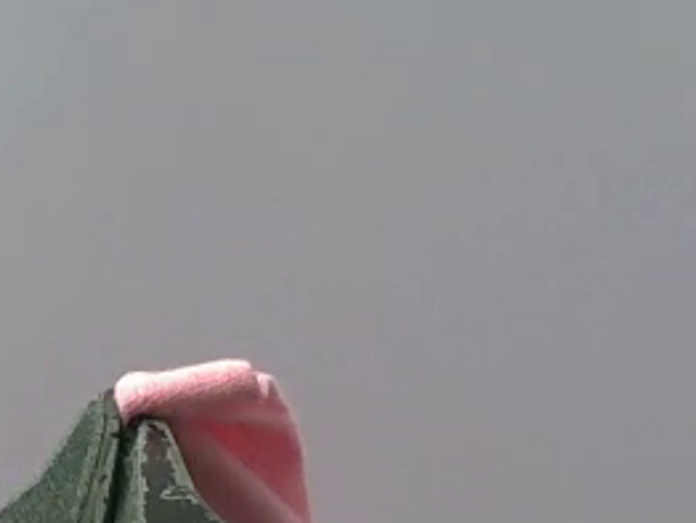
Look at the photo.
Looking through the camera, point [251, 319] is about 83 centimetres away.
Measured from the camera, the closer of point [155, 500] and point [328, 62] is point [155, 500].
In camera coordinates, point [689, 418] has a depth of 98 centimetres.
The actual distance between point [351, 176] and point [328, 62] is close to 10 centimetres.
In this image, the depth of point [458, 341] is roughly 90 centimetres.
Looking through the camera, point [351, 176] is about 87 centimetres away.
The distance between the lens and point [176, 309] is 81 centimetres.
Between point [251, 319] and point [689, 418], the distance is 42 centimetres.
